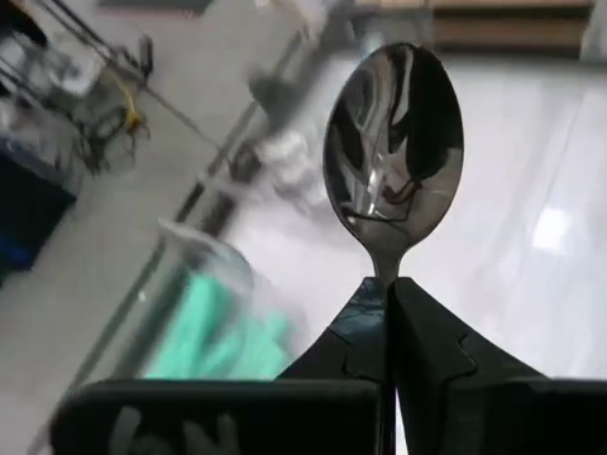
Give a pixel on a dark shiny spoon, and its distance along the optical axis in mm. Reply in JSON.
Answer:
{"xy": [393, 139], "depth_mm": 108}

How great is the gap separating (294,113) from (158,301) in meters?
0.246

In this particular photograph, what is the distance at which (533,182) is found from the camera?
31.2cm

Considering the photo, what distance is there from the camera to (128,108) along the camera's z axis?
8.056 feet

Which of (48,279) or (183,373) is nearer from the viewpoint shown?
(183,373)

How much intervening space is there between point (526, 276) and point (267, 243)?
23.5 centimetres

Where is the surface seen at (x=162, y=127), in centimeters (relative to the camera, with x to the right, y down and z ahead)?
(-75.8, -54.6, 230.7)

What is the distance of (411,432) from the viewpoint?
0.256ft

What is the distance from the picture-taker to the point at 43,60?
8.441 ft

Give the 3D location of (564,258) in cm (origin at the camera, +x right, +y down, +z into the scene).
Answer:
(18.8, 2.2, 27.6)

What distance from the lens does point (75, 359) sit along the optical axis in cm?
181.4

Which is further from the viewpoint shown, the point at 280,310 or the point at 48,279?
the point at 48,279

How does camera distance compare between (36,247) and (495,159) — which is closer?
(495,159)

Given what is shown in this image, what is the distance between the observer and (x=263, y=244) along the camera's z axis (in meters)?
0.410

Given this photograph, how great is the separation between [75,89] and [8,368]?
60.28 inches

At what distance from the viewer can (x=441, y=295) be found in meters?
0.306

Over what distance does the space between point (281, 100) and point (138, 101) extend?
91.58 inches

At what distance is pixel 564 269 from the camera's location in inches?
10.74
